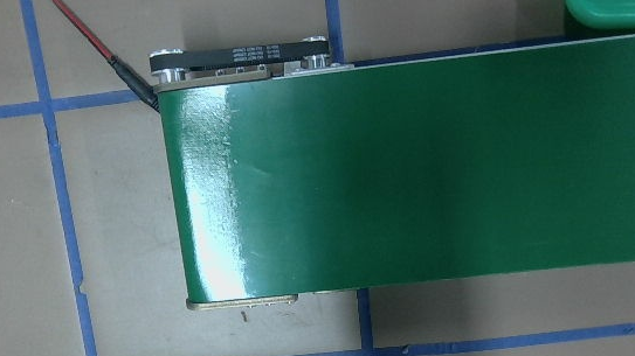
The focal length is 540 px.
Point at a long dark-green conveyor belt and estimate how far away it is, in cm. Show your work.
Pixel: (503, 161)
Endpoints: (409, 63), (433, 279)
Apparent size = √((433 − 409)² + (279 − 63)²) = 217 px
Actual size ≈ 14.6 cm
Distance = focal length × actual size / apparent size = 540 × 14.6 / 217 = 36.3 cm
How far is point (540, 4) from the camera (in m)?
0.41
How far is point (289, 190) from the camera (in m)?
0.37
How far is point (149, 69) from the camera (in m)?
0.43
